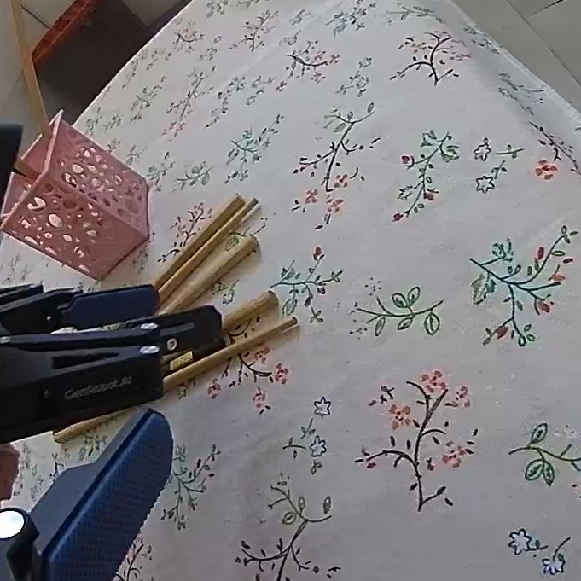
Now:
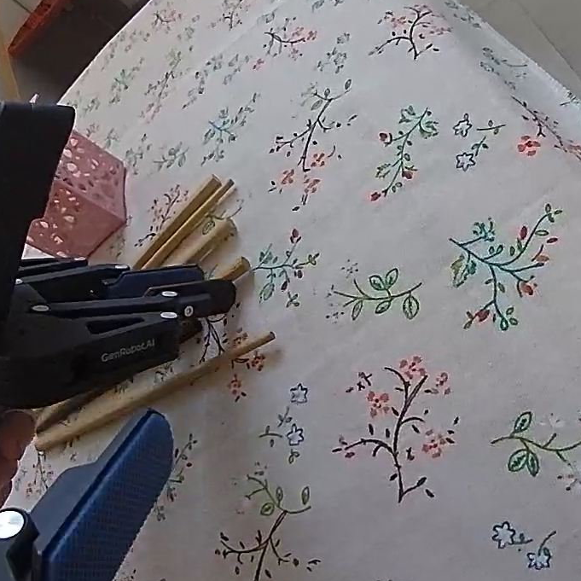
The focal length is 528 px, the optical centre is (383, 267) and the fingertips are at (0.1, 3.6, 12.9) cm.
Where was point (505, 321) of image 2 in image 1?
[523, 337]
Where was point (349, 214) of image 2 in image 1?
[372, 234]
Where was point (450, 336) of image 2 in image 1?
[470, 352]
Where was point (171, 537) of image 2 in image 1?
[190, 546]
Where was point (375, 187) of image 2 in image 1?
[398, 208]
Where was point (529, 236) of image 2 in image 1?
[546, 256]
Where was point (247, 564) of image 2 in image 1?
[268, 571]
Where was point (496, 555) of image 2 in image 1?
[512, 561]
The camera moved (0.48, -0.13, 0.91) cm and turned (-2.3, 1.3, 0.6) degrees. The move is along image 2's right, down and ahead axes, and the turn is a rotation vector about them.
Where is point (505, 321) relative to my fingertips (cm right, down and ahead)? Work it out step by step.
In image 1: (523, 337)
Lens distortion: small
With the camera's turn undone = (523, 337) rotated by (2.3, -1.3, -0.6) degrees = (510, 314)
Shift in y = 314 - 321 = -7 px, too small to triangulate
Estimated depth: about 19.4 cm
Right of the camera = (x - centre x) * depth / focal length = (505 - 383) * 19.4 / 528 = 4.5 cm
Down from the camera = (y - centre y) * depth / focal length = (321 - 267) * 19.4 / 528 = 2.0 cm
From the fingertips = (right, down, depth) - fingertips = (4.5, 2.0, 19.4) - (0.1, 3.6, 12.9) = (4.4, -1.6, 6.5) cm
Between the fingers? no
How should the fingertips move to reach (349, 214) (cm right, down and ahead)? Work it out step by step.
In image 1: (372, 234)
Lens distortion: too large to triangulate
Estimated depth: about 25.1 cm
Right of the camera = (x - centre x) * depth / focal length = (349 - 383) * 25.1 / 528 = -1.6 cm
Down from the camera = (y - centre y) * depth / focal length = (214 - 267) * 25.1 / 528 = -2.5 cm
From the fingertips = (right, down, depth) - fingertips = (-1.6, -2.5, 25.1) - (0.1, 3.6, 12.9) = (-1.7, -6.1, 12.2) cm
Between the fingers? no
